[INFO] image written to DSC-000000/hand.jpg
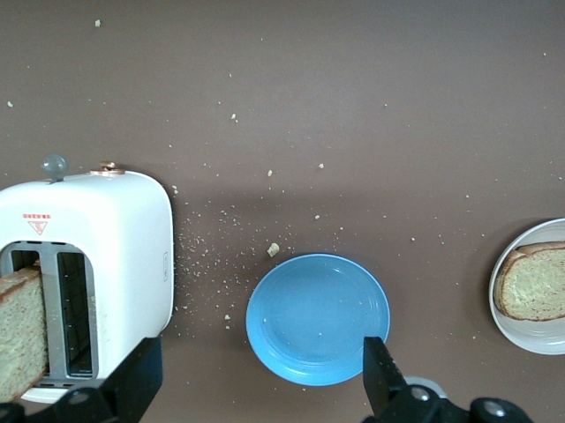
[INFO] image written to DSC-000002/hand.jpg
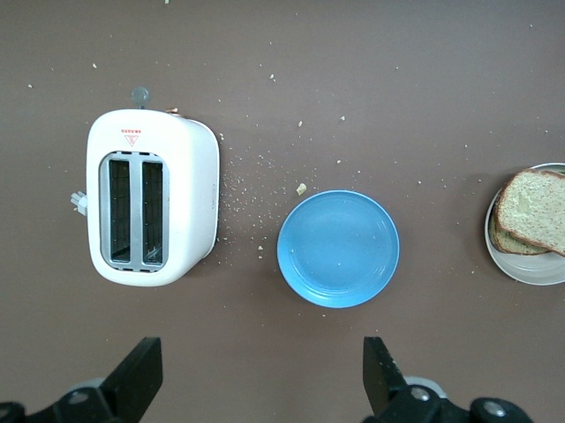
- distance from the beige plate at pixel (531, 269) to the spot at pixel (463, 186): 18.2 centimetres
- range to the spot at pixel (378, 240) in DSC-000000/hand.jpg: 47.4 centimetres
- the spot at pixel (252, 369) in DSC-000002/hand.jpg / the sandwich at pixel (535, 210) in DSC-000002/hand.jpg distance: 54.0 centimetres
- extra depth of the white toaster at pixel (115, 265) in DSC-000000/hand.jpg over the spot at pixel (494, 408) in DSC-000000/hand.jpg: 22.4 centimetres
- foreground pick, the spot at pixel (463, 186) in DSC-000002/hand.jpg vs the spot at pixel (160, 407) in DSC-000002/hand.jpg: the spot at pixel (463, 186) in DSC-000002/hand.jpg
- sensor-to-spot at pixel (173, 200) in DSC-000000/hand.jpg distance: 46.2 centimetres
